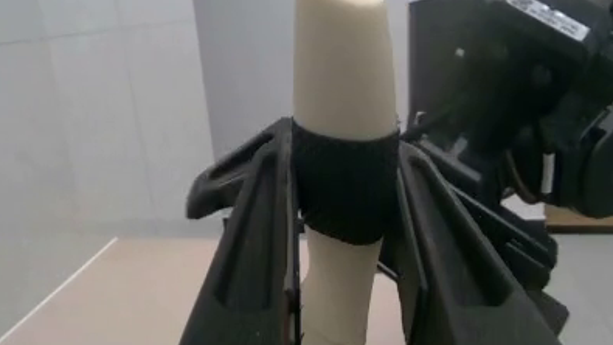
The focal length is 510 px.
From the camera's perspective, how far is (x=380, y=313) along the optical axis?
67.5 cm

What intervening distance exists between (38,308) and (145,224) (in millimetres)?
390

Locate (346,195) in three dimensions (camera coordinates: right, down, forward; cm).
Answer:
(0.8, 0.5, 10.3)

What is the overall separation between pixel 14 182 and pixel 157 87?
0.520m

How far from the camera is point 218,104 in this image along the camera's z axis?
1858 mm

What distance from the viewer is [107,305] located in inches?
29.24

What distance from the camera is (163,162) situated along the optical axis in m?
1.233

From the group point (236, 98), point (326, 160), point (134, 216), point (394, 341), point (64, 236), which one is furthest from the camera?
point (236, 98)

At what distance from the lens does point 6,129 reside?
2.348 ft

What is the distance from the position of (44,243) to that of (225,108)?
1.121 meters

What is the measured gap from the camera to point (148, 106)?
3.769 feet

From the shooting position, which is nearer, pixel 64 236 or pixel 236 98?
pixel 64 236

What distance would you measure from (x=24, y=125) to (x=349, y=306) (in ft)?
2.516

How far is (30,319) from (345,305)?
0.731 meters

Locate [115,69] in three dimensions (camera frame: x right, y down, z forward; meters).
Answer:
(-0.381, -0.205, 1.004)

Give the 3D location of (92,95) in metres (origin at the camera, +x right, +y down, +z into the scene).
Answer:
(-0.394, -0.140, 0.924)

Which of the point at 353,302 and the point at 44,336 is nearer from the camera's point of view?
the point at 353,302

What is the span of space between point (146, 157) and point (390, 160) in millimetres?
1100

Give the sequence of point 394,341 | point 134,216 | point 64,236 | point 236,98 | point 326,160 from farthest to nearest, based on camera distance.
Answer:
point 236,98
point 134,216
point 64,236
point 394,341
point 326,160

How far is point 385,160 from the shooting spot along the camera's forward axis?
0.103 m

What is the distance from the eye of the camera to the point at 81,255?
0.887 m

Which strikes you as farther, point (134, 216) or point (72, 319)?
point (134, 216)

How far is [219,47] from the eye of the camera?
180.3cm
